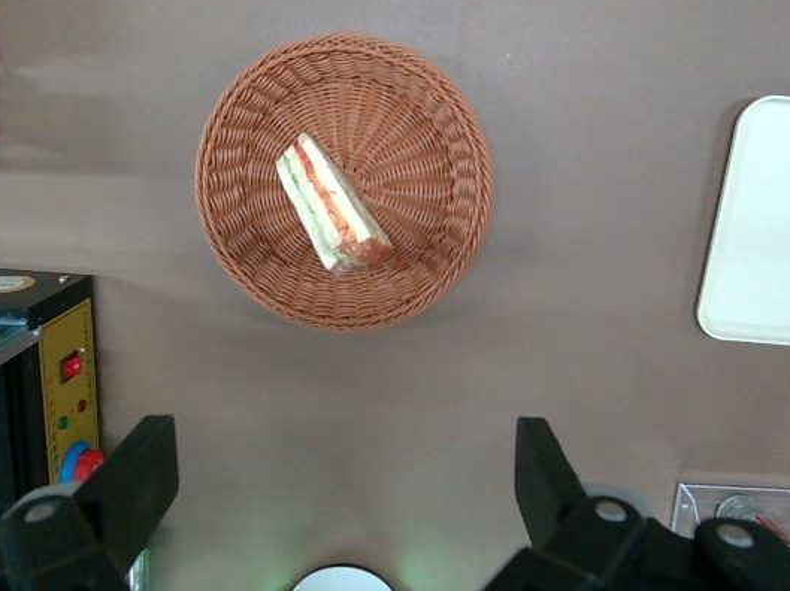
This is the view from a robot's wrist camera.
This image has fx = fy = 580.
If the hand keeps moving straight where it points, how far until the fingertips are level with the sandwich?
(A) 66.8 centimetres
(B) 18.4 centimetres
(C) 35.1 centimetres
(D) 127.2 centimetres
(C)
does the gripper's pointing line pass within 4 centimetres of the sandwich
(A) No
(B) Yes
(B)
